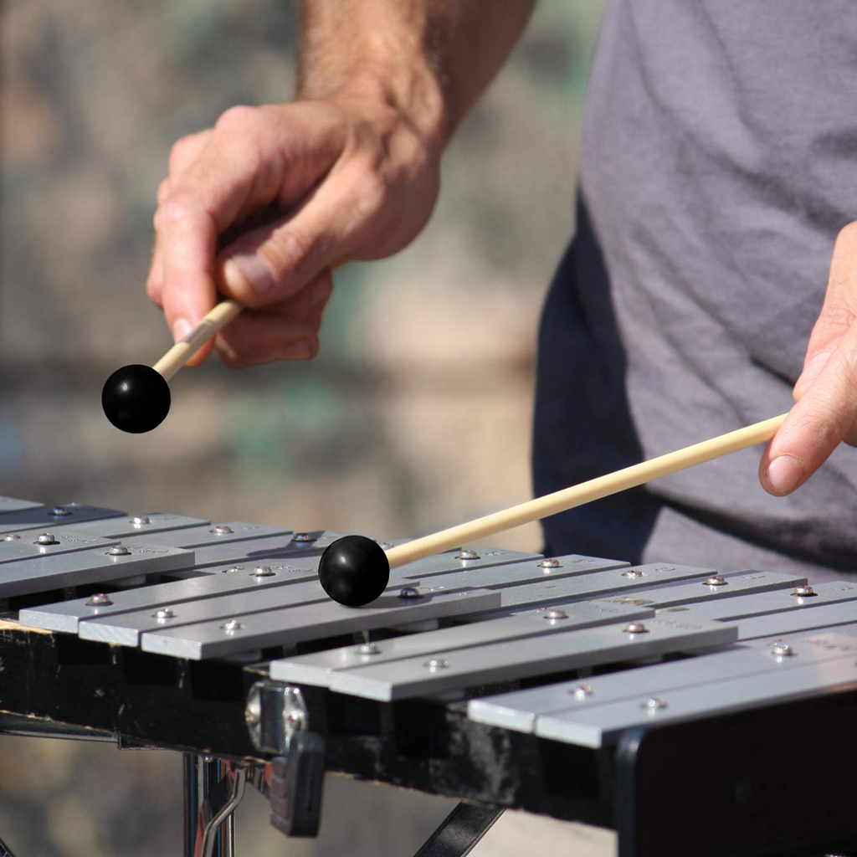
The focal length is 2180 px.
The image puts point [529, 595] at a depth of thirty-five inches.
The z-distance from the camera to the silver metal bar at pixel [202, 598] is thirty-four inches.
In this image, the depth of the mallet at pixel [373, 565] is roughly thirty-three inches.
The depth of point [747, 382] is forty-two inches.
For point [48, 689] versus point [627, 274], closer to the camera is point [48, 689].
As the crow flies, the mallet at pixel [373, 565] to the silver metal bar at pixel [202, 598] is three inches.
